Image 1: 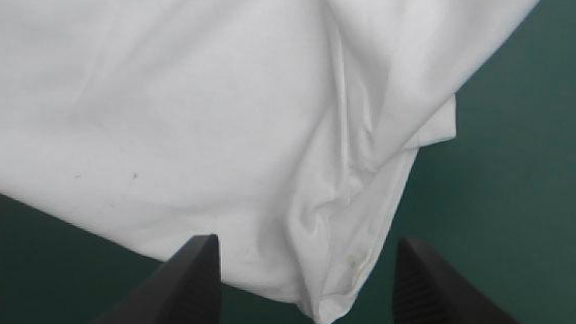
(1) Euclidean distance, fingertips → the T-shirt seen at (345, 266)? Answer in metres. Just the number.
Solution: 0.107
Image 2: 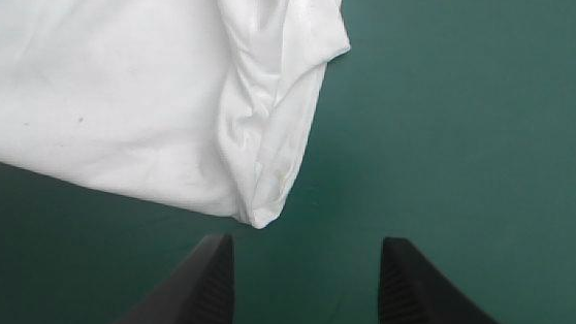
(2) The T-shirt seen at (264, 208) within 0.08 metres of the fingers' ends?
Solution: no
